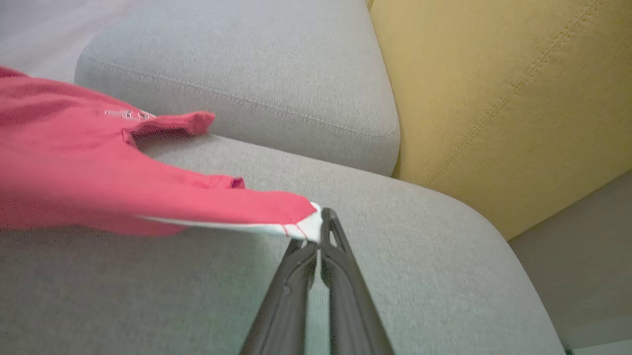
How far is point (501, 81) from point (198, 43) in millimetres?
446

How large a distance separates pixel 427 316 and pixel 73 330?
22.4cm

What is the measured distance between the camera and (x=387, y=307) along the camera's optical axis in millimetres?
182

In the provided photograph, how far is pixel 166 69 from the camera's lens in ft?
1.155

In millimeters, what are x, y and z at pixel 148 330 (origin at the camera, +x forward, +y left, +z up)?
(129, 91, -72)

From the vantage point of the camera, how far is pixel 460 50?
0.385 m

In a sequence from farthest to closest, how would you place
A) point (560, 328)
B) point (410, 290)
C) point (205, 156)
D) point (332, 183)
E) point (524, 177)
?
1. point (560, 328)
2. point (524, 177)
3. point (332, 183)
4. point (205, 156)
5. point (410, 290)

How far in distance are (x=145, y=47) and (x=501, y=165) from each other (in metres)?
0.568

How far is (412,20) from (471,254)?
1.979 feet

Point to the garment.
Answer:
(99,178)

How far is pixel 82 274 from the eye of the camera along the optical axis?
0.136 metres

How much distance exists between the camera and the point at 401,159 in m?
0.476

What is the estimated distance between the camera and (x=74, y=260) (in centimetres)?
13.9

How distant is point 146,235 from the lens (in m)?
0.161

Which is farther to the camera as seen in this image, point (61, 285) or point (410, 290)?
point (410, 290)

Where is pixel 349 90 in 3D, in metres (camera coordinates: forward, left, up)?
(0.440, -0.060, 0.194)

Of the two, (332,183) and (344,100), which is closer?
(332,183)

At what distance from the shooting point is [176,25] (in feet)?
1.302
